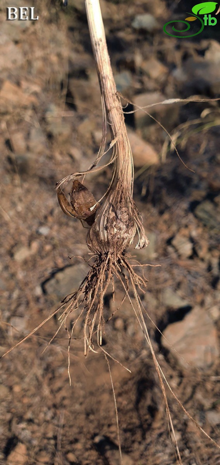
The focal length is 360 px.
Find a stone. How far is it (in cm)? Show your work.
Location: (193, 340)
Edges: (184, 316), (205, 370)
Size in pixels = √((205 - 184)² + (370 - 316)²) = 58 px
True size ≈ 5.7 cm
Depth = focal length · true size / size in pixels = 360 · 5.7 / 58 = 35.4 cm
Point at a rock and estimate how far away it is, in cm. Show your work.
Location: (65, 281)
Edges: (46, 293), (86, 267)
Size in pixels = √((86 - 46)² + (293 - 267)²) = 48 px
True size ≈ 5.3 cm
Depth = focal length · true size / size in pixels = 360 · 5.3 / 48 = 39.8 cm
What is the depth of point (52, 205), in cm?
47.2
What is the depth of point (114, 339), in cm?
37.0
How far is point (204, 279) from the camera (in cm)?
39.8
